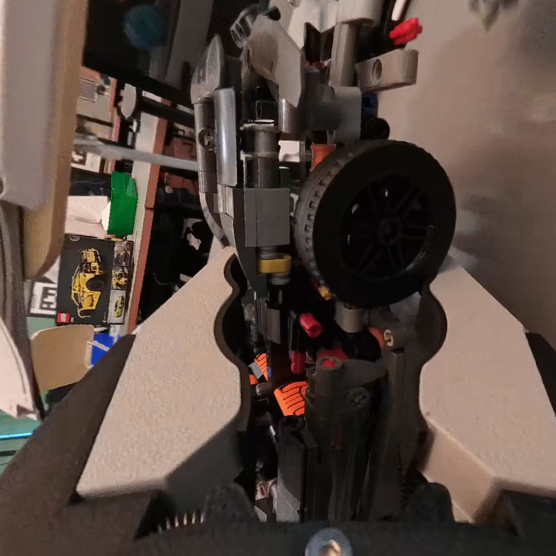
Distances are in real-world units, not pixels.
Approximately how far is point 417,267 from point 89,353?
6.863 ft

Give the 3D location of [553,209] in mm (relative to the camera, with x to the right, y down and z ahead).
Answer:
(98, -24, 125)

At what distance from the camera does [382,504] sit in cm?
11.4

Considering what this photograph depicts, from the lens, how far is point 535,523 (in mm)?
50

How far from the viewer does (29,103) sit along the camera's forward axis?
209 millimetres

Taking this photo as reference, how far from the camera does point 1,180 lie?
21.9 centimetres

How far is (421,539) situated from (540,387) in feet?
0.137

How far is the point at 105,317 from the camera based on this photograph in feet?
6.035

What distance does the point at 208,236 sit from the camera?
202.4 centimetres

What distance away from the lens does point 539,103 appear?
0.134 metres

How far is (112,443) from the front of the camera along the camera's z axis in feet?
0.233

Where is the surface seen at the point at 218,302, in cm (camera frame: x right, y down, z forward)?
(-1.4, 0.7, 10.4)

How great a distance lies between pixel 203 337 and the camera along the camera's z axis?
9.3 centimetres

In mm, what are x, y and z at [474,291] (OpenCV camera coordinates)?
(53, 4, 97)
